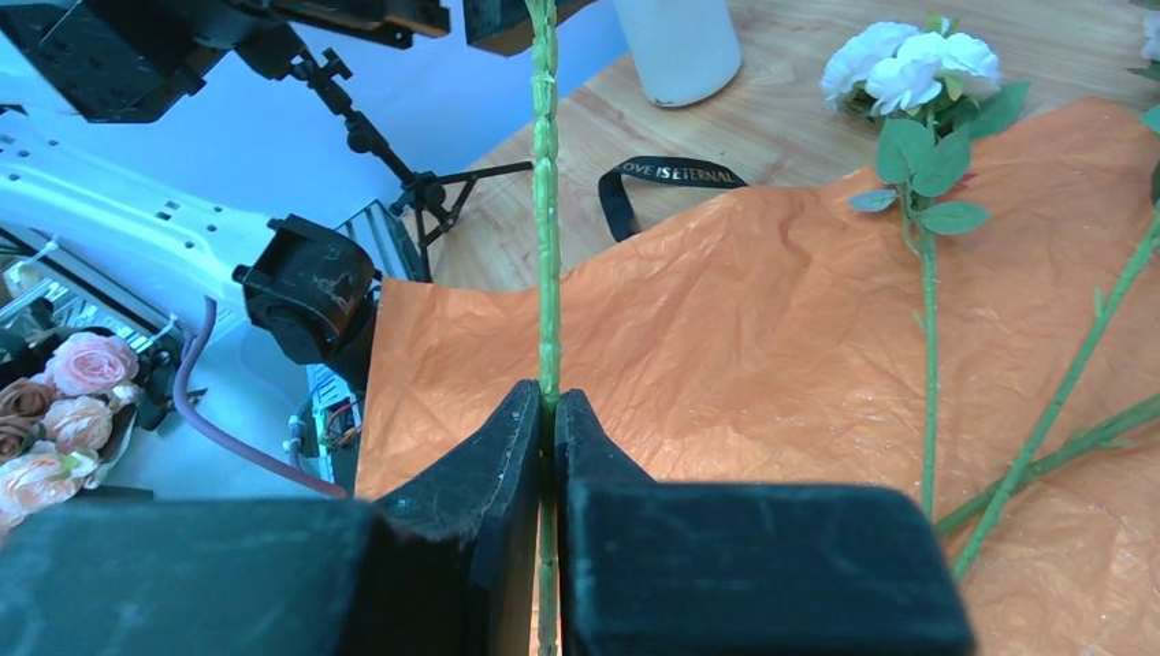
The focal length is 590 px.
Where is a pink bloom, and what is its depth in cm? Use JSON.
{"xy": [90, 368], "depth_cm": 65.9}
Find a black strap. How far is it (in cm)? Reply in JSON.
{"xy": [679, 171], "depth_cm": 50.1}
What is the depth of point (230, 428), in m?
0.57
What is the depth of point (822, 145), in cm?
45.9
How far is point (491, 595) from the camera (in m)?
0.06
